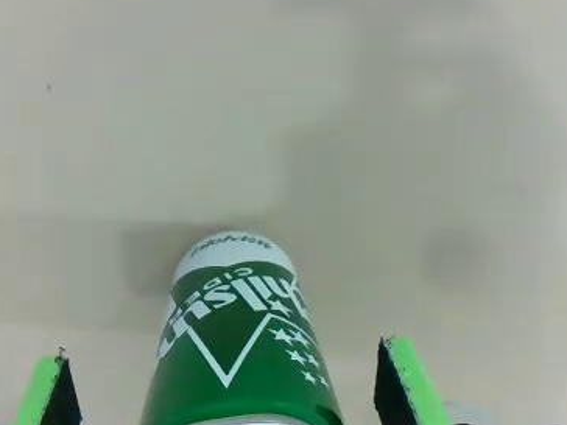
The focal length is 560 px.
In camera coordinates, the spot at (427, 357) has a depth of 25.7 cm.
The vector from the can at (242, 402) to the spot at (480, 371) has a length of 19.4 cm.
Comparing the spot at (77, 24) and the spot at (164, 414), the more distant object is the spot at (77, 24).
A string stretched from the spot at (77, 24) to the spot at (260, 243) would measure 11.5 cm.
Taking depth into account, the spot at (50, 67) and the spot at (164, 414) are 15.9 cm apart.
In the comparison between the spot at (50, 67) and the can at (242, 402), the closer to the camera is the can at (242, 402).
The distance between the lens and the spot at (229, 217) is 23.1 cm.
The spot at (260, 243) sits 19.2 cm from the camera.
